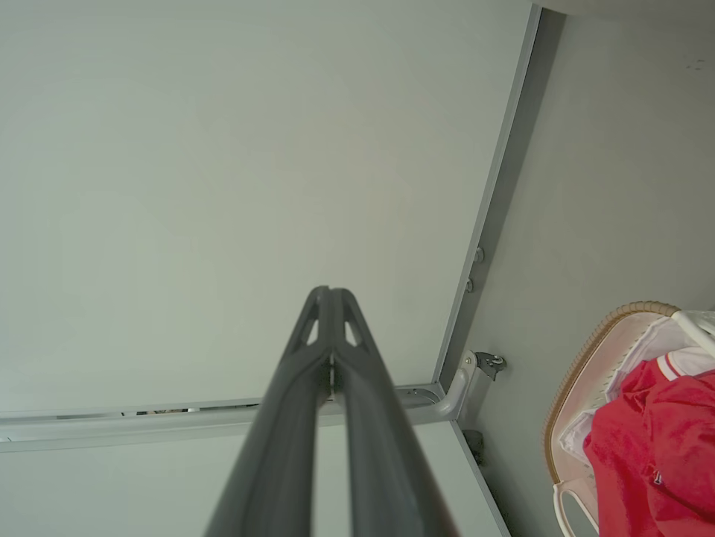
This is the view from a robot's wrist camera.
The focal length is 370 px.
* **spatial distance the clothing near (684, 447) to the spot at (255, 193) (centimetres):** 65.8
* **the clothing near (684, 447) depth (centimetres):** 33.3
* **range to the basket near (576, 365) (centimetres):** 45.9
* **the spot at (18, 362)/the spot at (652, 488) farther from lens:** spot at (18, 362)
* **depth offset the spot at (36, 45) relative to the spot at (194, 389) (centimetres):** -41.8
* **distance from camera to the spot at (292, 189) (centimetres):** 68.9
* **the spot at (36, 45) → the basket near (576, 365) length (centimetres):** 86.7
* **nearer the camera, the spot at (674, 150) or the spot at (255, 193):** spot at (674, 150)
